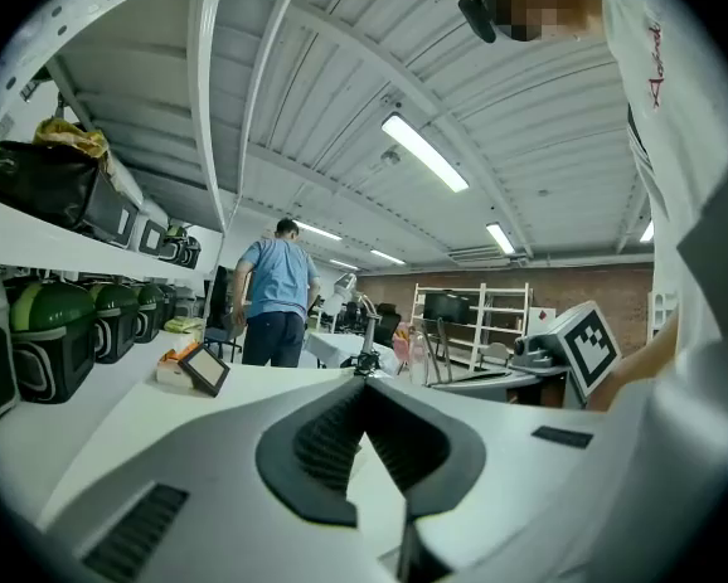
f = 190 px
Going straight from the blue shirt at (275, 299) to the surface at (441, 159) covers 1.86 m.
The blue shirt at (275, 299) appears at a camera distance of 1.11 m.
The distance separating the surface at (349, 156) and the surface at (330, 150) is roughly 0.26 m.
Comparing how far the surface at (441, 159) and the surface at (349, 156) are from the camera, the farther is the surface at (349, 156).
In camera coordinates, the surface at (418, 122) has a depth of 1.45 m.
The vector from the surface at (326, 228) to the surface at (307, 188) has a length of 1.51 m.
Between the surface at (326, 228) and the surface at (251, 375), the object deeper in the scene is the surface at (326, 228).
